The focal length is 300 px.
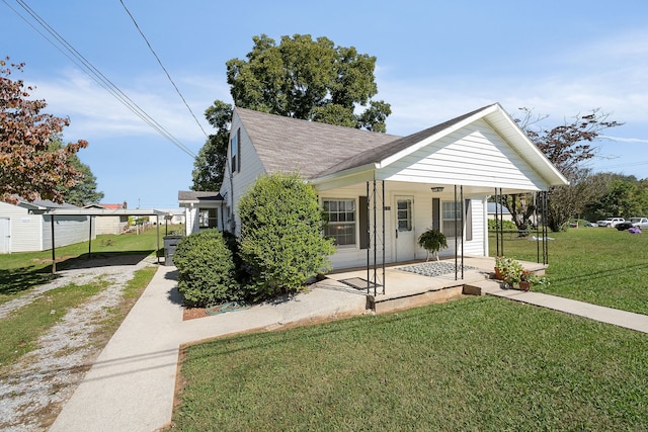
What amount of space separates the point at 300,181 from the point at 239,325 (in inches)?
124

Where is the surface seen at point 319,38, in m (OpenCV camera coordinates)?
(-0.34, -13.23, 22.22)

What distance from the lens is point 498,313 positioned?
18.4 ft

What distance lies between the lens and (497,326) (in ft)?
16.3

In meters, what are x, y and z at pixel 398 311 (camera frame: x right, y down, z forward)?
(1.50, 1.92, 6.02)

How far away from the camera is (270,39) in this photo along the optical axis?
21031mm

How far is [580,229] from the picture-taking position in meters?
35.2

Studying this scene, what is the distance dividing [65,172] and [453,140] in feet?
34.8

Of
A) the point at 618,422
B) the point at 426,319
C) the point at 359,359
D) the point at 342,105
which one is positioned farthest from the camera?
the point at 342,105

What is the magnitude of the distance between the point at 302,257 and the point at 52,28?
8.12m

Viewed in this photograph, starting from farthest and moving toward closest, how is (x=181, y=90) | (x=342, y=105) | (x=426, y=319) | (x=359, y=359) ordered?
1. (x=342, y=105)
2. (x=181, y=90)
3. (x=426, y=319)
4. (x=359, y=359)

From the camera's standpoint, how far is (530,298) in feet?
21.0

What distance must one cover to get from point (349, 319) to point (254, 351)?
1988 millimetres

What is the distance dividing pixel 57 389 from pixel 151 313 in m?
2.83

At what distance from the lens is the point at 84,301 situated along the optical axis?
7.56 metres

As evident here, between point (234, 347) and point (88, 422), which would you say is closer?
point (88, 422)

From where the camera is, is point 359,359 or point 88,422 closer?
point 88,422

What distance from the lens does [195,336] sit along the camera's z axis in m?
5.00

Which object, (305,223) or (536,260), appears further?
(536,260)

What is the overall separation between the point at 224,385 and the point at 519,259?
12.1 metres

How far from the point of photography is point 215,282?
21.2ft

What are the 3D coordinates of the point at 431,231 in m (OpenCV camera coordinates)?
(3.37, 0.47, 9.30)

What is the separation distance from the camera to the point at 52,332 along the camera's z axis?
217 inches
